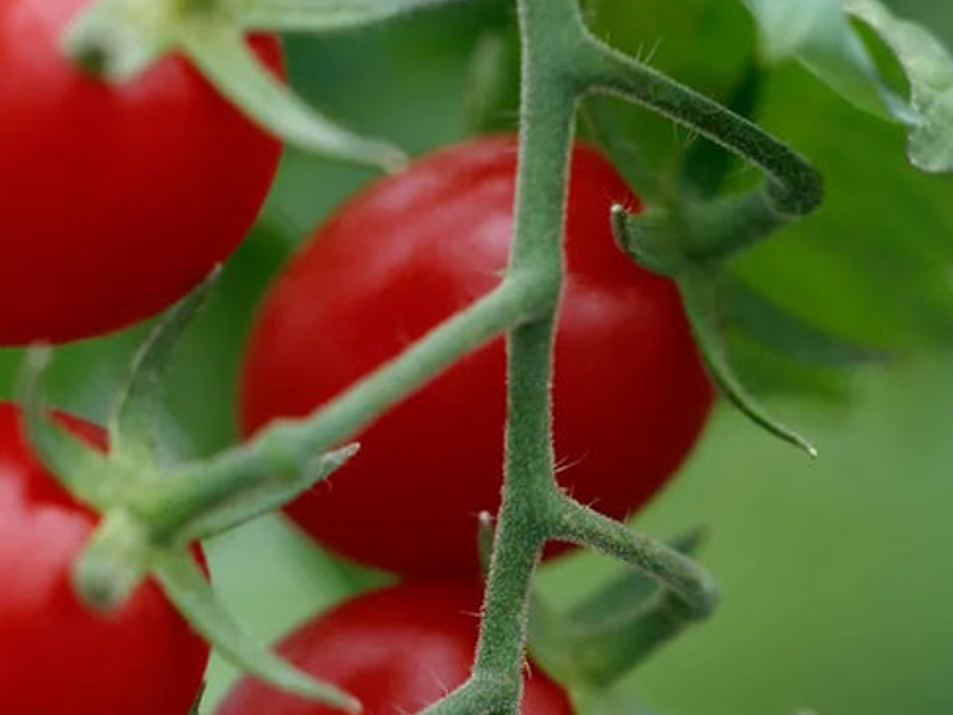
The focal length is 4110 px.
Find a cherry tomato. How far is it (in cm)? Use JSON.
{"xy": [462, 405], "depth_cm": 26.4}
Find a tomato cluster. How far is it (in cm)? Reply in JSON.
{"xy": [61, 708], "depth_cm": 24.2}
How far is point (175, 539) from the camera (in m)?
0.242
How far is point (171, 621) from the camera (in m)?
0.245
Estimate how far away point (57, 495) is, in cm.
24.3
